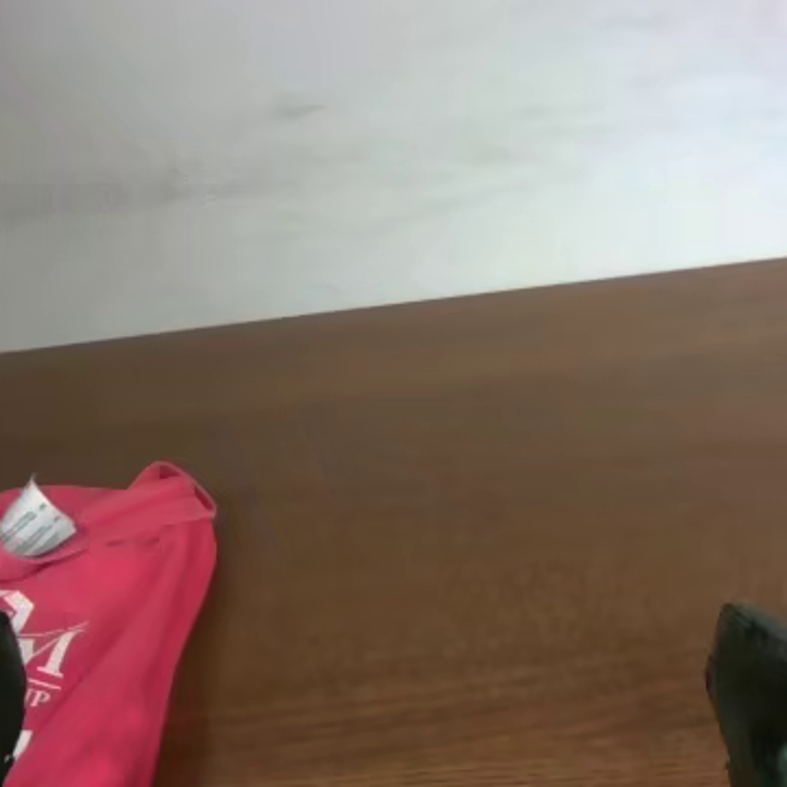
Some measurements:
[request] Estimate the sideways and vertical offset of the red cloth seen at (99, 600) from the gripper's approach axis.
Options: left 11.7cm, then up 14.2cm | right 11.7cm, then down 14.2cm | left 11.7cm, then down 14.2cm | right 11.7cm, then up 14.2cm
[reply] left 11.7cm, then down 14.2cm
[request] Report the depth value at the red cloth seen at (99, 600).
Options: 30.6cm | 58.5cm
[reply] 30.6cm
